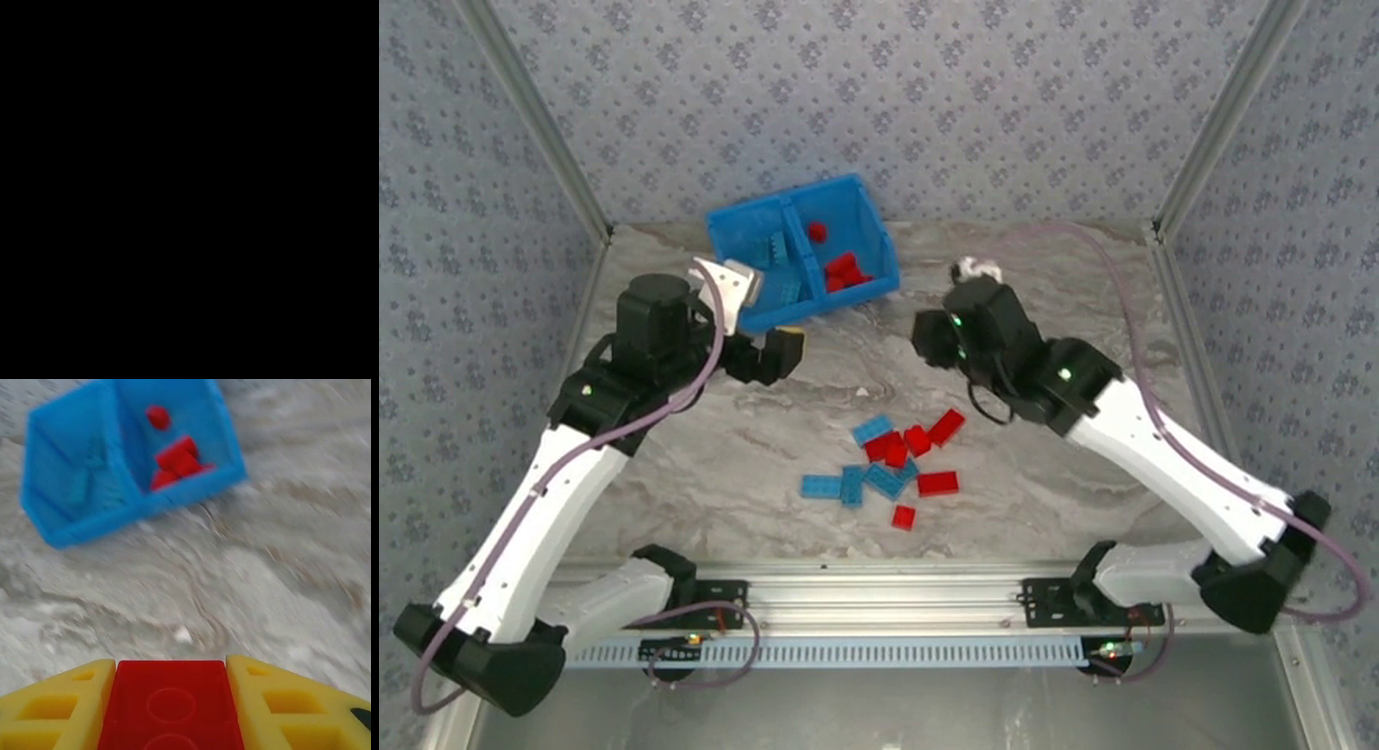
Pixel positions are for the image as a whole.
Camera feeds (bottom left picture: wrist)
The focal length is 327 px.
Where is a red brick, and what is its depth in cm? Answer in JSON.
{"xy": [170, 720], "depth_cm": 7.1}
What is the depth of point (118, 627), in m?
0.441
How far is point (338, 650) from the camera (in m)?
0.337
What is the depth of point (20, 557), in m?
0.568
